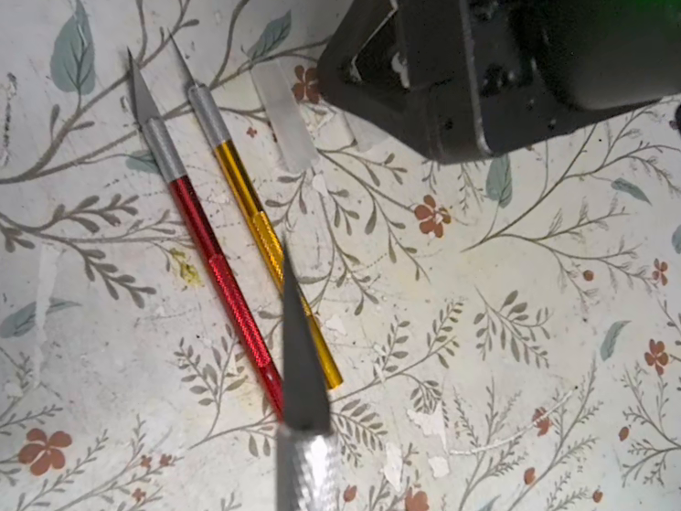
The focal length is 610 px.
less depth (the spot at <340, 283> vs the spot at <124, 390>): The spot at <124, 390>
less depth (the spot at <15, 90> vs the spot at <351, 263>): The spot at <15, 90>
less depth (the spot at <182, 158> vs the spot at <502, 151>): The spot at <502, 151>
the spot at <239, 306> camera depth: 8.3 in
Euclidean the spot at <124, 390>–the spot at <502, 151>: 5.1 in
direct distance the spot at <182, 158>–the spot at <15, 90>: 2.2 in
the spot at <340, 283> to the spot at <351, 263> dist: 0.4 in
